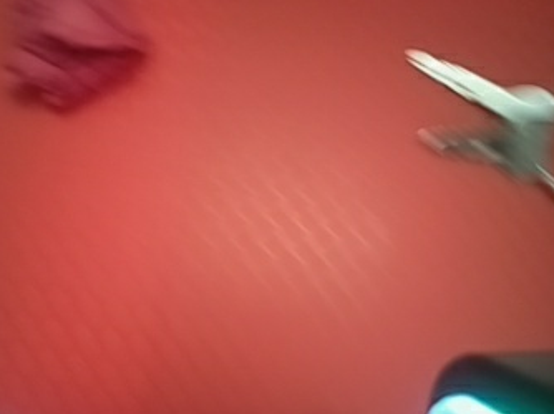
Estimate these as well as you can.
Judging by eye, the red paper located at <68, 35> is 208 millimetres from the camera.
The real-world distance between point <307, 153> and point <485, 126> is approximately 76 millimetres.
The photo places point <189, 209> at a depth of 217 millimetres.
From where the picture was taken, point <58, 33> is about 208 millimetres away.
